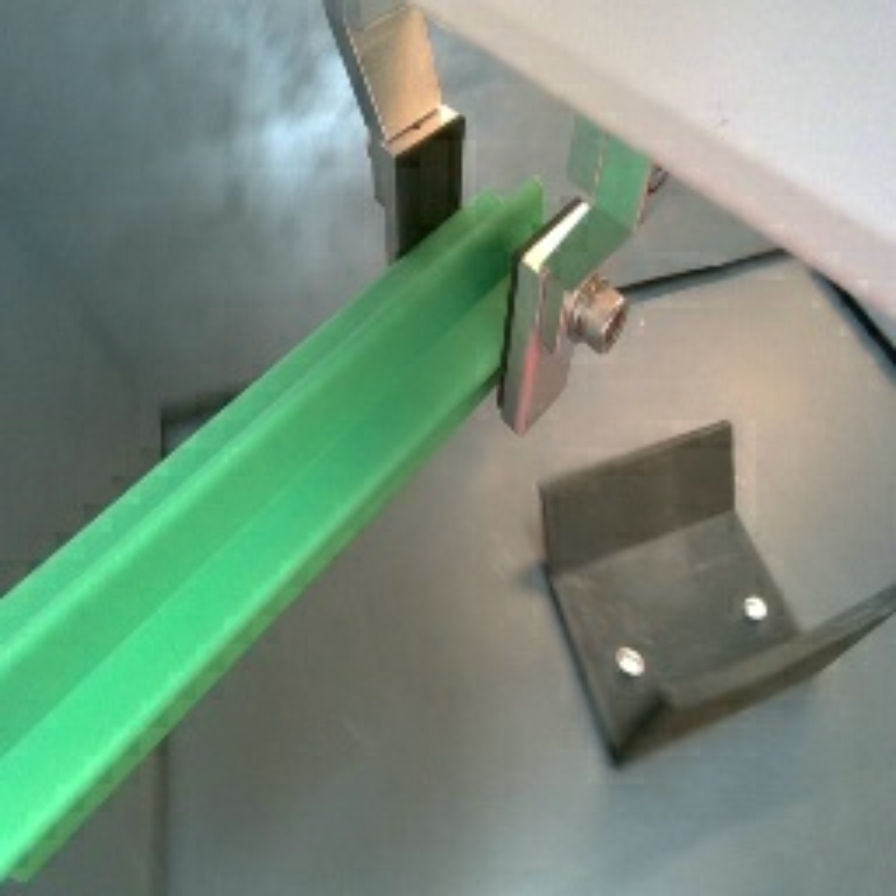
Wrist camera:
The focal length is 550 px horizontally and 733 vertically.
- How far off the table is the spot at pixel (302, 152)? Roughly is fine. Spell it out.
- eighty-two millimetres
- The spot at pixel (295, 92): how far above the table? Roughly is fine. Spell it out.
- one hundred one millimetres
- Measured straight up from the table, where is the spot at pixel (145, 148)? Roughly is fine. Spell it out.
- ninety-two millimetres
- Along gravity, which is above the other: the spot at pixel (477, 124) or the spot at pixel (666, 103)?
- the spot at pixel (666, 103)
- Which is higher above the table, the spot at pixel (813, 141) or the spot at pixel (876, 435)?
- the spot at pixel (813, 141)
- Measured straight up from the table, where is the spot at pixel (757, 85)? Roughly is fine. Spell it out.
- two hundred forty-seven millimetres
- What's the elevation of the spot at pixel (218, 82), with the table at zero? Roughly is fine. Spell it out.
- one hundred eight millimetres
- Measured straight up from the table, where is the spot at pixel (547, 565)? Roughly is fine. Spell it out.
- zero millimetres
